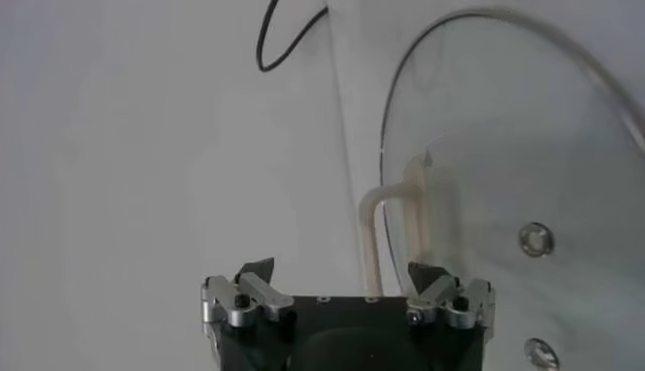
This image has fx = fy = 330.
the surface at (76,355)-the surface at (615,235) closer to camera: surface at (615,235)
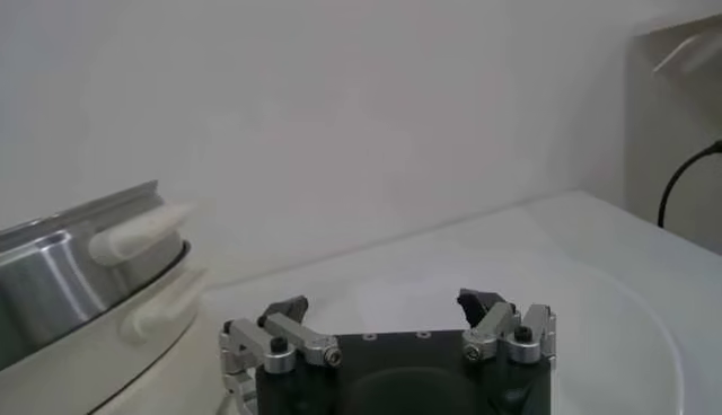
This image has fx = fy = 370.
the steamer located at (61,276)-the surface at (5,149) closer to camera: steamer located at (61,276)
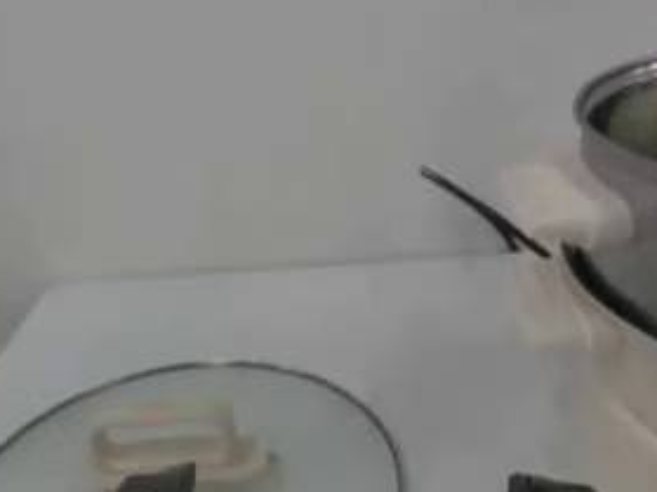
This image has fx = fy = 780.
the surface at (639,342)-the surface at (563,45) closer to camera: surface at (639,342)
